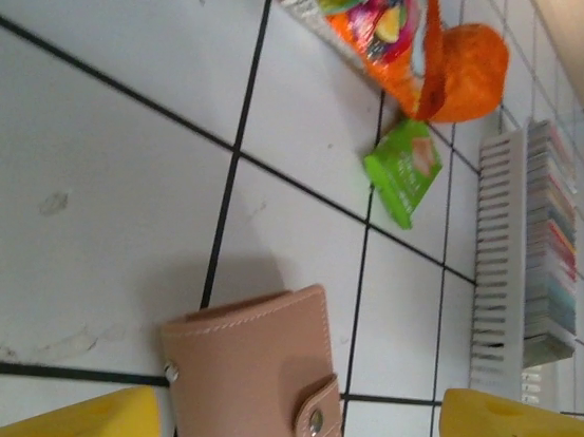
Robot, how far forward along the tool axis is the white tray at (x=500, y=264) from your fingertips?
23.0 cm
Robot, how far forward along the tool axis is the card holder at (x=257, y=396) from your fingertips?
4.4 cm
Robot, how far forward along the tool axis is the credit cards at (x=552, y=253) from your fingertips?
22.4 cm
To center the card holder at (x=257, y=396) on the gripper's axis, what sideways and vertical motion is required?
left: 1.4 cm / down: 4.0 cm
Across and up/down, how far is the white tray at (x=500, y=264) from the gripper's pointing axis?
right: 16.5 cm / down: 8.3 cm
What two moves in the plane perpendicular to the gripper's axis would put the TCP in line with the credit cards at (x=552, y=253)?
right: 20.2 cm / down: 7.1 cm
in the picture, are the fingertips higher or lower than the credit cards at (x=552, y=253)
lower
